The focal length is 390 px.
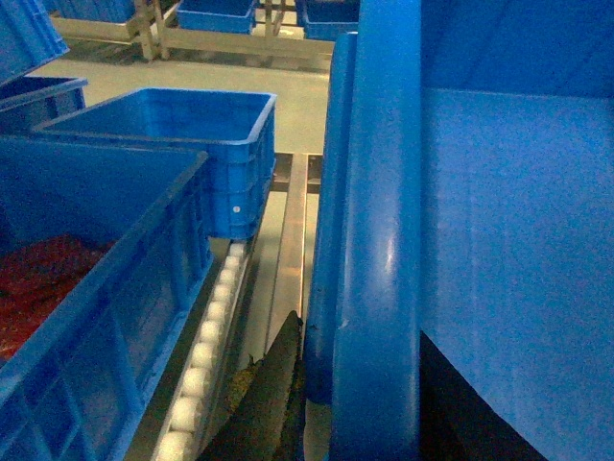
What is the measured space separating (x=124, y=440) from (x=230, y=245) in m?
0.35

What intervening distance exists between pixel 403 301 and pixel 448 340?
0.17m

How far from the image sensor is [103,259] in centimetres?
29.4

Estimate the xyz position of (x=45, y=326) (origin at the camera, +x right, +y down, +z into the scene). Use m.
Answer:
(-0.162, 0.052, 0.232)

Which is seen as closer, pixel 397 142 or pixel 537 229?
pixel 397 142

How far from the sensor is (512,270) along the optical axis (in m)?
0.24

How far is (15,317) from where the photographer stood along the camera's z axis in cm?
42.5

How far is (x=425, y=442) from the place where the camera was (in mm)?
81

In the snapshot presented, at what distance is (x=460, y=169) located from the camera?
266mm

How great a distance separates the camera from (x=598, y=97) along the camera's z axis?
0.910 ft

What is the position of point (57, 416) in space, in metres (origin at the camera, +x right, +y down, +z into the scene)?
(-0.161, 0.110, 0.241)

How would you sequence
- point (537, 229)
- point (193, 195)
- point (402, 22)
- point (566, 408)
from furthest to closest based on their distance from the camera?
1. point (193, 195)
2. point (537, 229)
3. point (566, 408)
4. point (402, 22)

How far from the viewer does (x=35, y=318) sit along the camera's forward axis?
423mm

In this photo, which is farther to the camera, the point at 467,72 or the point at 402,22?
the point at 467,72

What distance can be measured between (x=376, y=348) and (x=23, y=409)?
22.9cm

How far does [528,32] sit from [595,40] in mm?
40

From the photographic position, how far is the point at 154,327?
0.40 m

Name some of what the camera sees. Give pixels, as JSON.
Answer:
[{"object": "empty blue crate", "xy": [183, 144]}]
